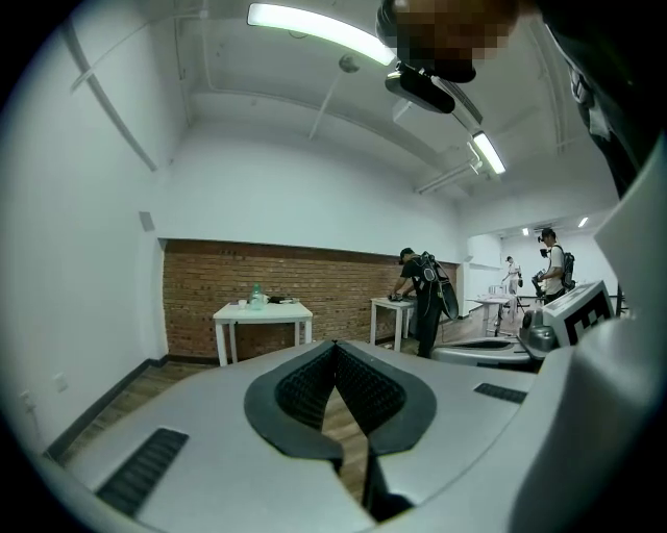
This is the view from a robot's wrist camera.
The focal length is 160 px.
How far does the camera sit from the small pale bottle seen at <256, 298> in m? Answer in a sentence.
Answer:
From the look of it, the small pale bottle seen at <256, 298> is 1.38 m from the camera.
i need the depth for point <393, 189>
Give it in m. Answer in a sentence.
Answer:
The depth of point <393, 189> is 2.57 m.
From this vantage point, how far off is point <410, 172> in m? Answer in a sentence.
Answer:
Along the camera's viewing axis, point <410, 172> is 2.79 m out.
